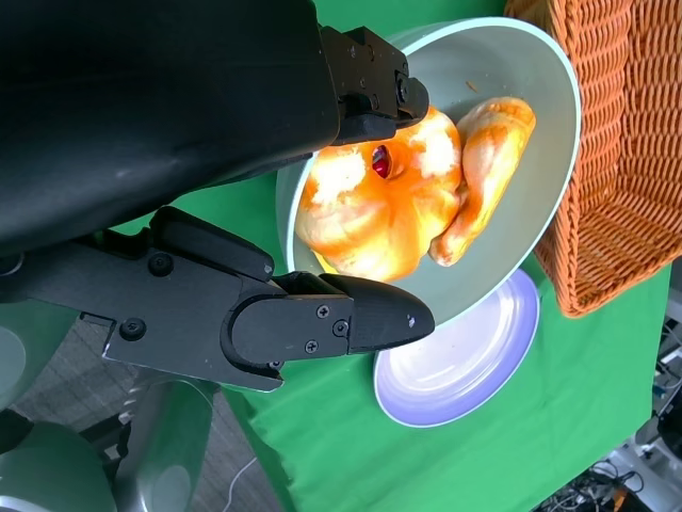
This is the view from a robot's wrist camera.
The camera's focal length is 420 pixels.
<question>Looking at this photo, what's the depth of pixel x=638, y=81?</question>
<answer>about 0.367 m</answer>
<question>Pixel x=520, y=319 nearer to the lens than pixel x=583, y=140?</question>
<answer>no</answer>
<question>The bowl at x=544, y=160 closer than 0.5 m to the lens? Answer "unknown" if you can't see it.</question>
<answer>yes</answer>
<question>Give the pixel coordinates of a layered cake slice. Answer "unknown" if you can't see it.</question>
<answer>unknown</answer>
